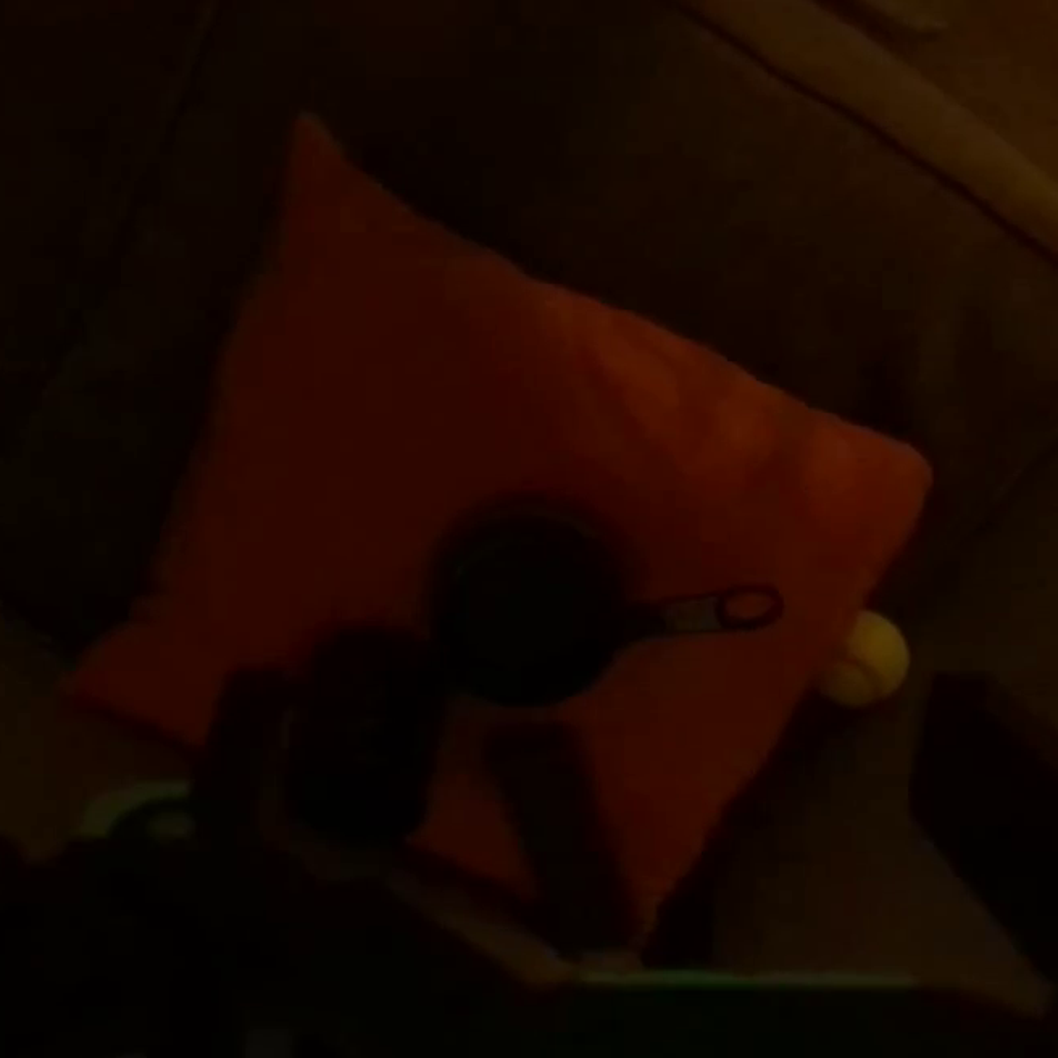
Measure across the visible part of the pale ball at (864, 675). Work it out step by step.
True size: about 6.3 cm
Opposite edges: (845, 708), (894, 625)
Apparent size = sqrt((894 - 845)^2 + (708 - 625)^2) = 96 px
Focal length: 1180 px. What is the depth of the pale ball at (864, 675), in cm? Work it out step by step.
Depth = focal length * true size / apparent size = 1180 * 6.3 / 96 = 77.4 cm
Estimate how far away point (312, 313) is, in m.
0.64
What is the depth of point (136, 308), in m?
0.77
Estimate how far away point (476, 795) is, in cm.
71.3
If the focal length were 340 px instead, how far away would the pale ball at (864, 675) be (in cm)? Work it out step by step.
Depth = focal length * true size / apparent size = 340 * 6.3 / 96 = 22.3 cm
